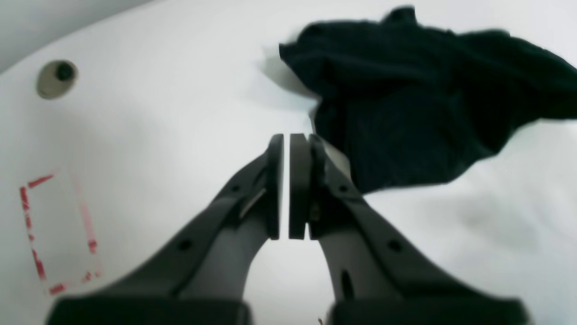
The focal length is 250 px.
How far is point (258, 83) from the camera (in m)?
0.353
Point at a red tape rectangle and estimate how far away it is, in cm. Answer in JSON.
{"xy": [58, 234], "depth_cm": 31.0}
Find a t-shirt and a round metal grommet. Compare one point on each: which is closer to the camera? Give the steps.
T-shirt: pixel (405, 99), depth ≈ 31.7 cm
Round metal grommet: pixel (56, 79), depth ≈ 36.6 cm
Compare the depths: 31.7 < 36.6
Closer to the camera: t-shirt
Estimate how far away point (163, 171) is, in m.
0.326
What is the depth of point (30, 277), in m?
0.297
